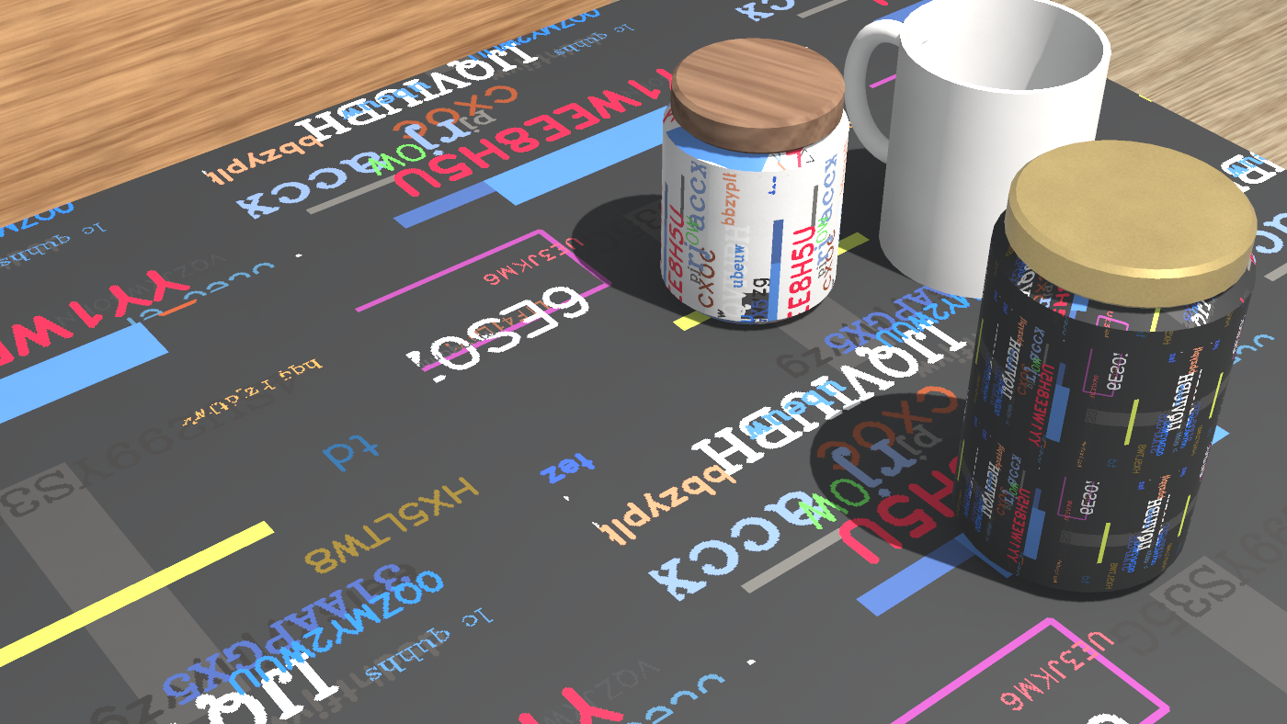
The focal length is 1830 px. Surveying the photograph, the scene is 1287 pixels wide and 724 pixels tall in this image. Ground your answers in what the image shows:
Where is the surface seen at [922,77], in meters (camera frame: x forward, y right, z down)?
(0.738, 0.113, -0.115)

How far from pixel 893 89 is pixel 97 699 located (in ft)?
1.656

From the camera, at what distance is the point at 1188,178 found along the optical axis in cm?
59.8

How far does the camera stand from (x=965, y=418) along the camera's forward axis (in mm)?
648

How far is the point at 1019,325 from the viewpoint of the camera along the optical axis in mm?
590

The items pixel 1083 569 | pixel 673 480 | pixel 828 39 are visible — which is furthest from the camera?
pixel 828 39

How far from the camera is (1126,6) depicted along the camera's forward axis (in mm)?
2961

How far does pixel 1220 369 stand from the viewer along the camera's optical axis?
1.944 ft

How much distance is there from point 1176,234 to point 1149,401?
0.178 ft

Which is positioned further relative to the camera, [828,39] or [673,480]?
[828,39]

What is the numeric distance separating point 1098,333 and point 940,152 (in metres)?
0.194

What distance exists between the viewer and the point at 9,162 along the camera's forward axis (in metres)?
1.046

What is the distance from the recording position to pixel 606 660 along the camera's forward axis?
0.622 m

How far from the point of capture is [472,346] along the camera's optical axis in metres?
0.755

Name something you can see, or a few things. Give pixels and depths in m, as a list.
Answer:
- jar [753,180]: 0.716 m

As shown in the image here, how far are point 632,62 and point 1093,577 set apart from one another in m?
0.415

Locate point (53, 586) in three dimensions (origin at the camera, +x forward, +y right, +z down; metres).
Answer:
(0.647, -0.209, 0.080)

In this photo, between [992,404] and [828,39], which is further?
[828,39]
